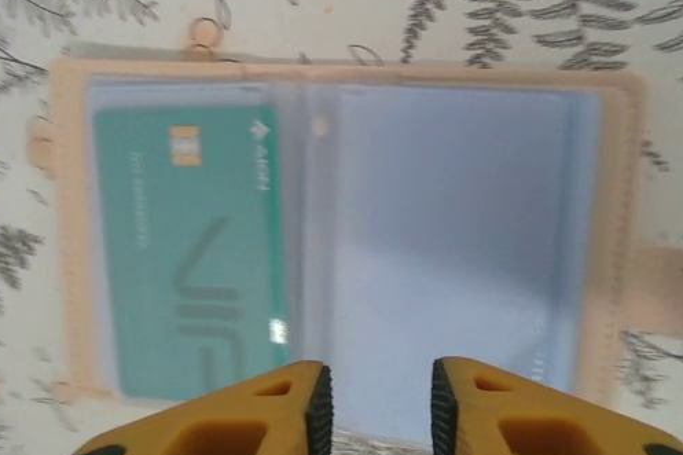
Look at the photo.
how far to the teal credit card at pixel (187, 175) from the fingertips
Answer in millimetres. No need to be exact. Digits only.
87

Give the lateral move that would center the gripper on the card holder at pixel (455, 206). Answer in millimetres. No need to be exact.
19 right

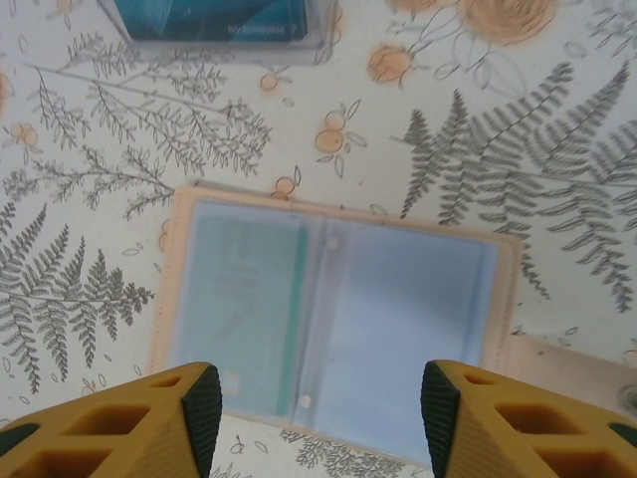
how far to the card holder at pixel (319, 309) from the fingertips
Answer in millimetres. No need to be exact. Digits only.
82

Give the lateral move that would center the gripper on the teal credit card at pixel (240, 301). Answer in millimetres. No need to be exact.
38 left

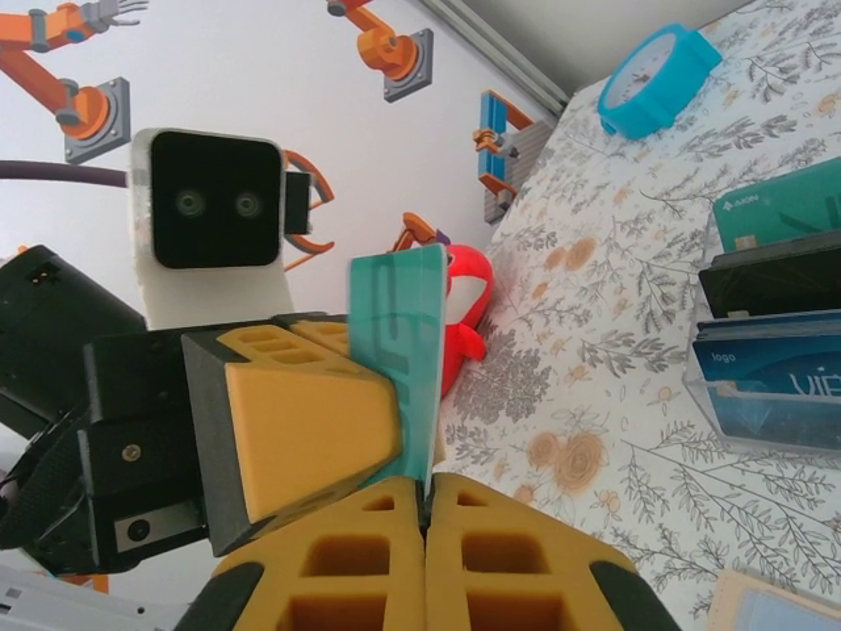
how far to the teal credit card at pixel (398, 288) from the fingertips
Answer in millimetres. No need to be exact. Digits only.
41

